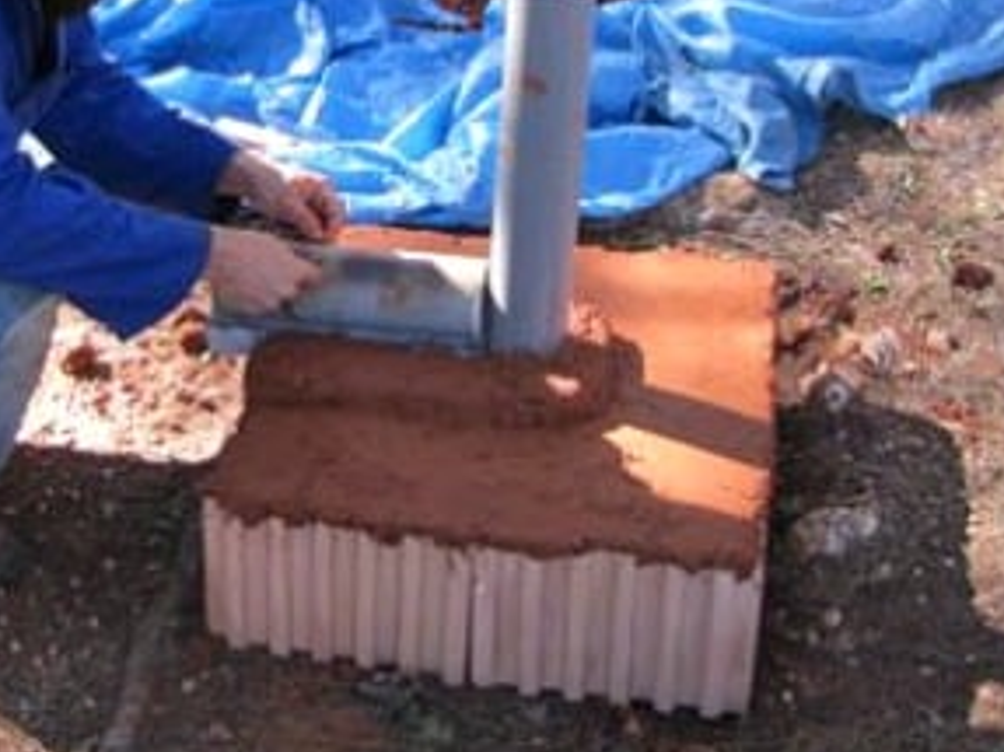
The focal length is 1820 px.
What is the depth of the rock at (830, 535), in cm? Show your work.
Edge pixels: (789, 534), (880, 527)
True span ≈ 13.9 cm
Span in the image = √((880 − 789)² + (534 − 527)²) = 91 px
Depth = focal length × true span / span in the image = 1820 × 13.9 / 91 = 278.0 cm
